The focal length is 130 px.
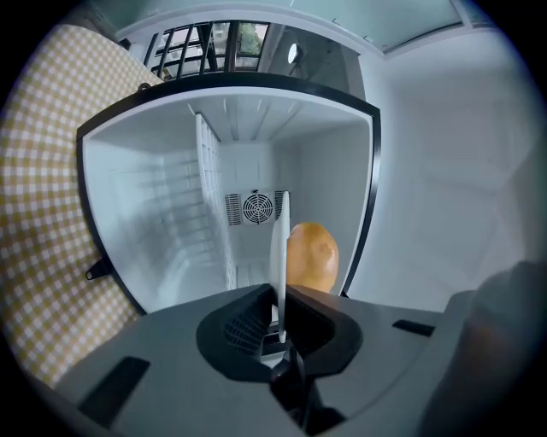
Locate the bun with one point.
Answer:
(311, 257)

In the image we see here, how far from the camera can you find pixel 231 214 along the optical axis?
35.7 cm

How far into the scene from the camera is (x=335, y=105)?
0.13 m

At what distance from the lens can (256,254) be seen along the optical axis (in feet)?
1.37

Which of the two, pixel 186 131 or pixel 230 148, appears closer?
pixel 186 131

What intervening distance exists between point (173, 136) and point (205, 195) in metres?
0.16

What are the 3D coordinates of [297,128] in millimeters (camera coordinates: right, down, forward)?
(43, -169, 208)

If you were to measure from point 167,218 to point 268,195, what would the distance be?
0.29 m

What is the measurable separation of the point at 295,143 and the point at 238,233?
30.5 centimetres

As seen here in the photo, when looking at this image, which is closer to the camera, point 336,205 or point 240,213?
point 336,205

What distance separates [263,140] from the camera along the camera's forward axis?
0.945 ft

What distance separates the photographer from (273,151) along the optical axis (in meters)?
0.33

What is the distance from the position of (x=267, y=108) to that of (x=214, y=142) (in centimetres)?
13.9

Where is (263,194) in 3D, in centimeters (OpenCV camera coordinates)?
(-3.1, -7.2, 35.9)

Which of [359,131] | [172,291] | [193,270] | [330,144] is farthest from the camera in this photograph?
[193,270]

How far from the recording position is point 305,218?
367 millimetres

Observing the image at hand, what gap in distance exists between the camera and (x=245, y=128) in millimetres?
204

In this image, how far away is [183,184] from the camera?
29.7cm

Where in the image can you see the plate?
(277, 247)
